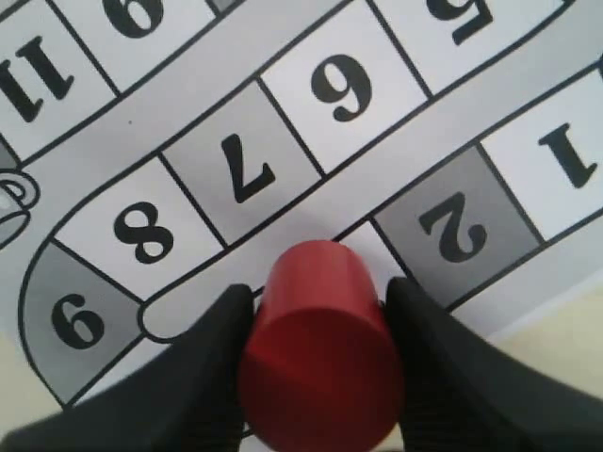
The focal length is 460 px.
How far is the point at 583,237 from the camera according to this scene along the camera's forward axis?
0.168m

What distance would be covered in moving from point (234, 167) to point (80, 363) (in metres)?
0.100

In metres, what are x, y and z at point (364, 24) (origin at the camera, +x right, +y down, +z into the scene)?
(0.022, -0.064, 0.163)

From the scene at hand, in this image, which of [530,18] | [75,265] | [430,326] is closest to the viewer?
[430,326]

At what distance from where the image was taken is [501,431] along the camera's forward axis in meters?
0.053

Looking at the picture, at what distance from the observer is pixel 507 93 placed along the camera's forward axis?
164 millimetres

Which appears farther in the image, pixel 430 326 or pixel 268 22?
pixel 268 22

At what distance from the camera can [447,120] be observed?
0.166 metres

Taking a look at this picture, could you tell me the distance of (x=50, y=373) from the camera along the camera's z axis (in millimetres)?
188

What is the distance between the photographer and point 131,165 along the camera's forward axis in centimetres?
17.4

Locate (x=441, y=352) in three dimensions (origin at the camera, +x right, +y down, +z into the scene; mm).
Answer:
(24, 25, 80)

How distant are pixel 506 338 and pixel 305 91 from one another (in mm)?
118

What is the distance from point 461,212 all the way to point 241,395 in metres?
0.108

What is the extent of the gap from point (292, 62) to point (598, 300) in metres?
0.141

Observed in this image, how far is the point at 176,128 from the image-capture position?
0.563ft

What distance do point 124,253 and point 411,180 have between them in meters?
0.112

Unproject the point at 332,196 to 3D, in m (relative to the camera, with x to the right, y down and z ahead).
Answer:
(0.012, -0.004, 0.172)

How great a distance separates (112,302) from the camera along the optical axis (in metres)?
0.182

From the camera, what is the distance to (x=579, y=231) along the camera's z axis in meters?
0.168

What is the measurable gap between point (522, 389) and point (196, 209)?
13.3cm

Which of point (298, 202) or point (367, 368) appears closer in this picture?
point (367, 368)

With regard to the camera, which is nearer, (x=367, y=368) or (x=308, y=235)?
(x=367, y=368)

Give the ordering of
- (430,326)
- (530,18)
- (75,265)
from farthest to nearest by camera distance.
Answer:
(75,265), (530,18), (430,326)
